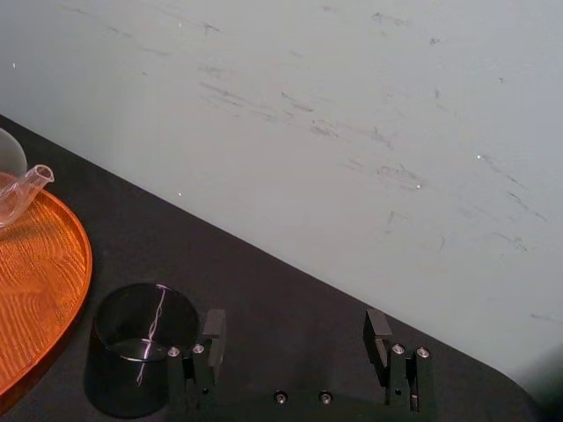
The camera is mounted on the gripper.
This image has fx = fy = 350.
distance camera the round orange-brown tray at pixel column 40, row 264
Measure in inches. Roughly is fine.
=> approximately 12 inches
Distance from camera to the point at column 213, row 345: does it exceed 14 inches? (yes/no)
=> no
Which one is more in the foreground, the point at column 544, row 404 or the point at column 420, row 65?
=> the point at column 420, row 65
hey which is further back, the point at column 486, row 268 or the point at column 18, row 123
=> the point at column 18, row 123
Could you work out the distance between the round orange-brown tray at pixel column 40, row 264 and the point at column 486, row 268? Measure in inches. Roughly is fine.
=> approximately 17 inches
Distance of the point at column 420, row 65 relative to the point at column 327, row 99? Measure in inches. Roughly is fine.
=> approximately 4 inches
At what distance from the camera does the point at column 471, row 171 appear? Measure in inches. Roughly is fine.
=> approximately 14 inches
